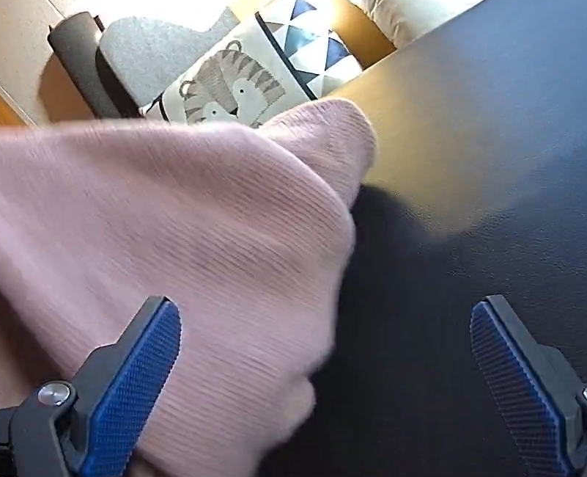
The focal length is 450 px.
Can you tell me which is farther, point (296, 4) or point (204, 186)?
point (296, 4)

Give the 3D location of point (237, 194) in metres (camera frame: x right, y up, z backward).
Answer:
(-0.024, 0.019, -0.196)

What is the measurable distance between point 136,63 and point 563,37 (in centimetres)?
107.2

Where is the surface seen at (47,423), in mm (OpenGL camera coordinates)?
(-45, -35, -68)

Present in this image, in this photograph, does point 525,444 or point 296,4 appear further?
point 296,4

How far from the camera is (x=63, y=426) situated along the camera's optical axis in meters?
0.071

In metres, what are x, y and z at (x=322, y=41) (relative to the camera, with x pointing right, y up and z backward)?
(0.053, 0.378, -0.806)

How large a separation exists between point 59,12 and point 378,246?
1518 mm

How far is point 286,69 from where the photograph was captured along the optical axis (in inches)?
32.05

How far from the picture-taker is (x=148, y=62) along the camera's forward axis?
1064 mm

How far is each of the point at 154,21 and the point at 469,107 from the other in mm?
1023

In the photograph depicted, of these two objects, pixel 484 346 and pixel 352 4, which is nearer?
pixel 484 346

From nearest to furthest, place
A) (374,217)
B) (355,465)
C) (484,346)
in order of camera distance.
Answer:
(484,346) < (355,465) < (374,217)

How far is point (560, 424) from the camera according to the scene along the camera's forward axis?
65 millimetres

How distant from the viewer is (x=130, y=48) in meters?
1.068

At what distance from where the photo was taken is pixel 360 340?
20.8cm

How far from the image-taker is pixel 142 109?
1080mm

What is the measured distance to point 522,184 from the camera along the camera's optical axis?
198 mm

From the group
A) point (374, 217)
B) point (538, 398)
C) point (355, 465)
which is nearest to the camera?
point (538, 398)

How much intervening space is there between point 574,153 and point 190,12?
107.1cm

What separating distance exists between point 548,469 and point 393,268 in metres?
0.165

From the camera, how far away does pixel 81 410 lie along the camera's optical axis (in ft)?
0.242

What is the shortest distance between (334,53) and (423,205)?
659mm
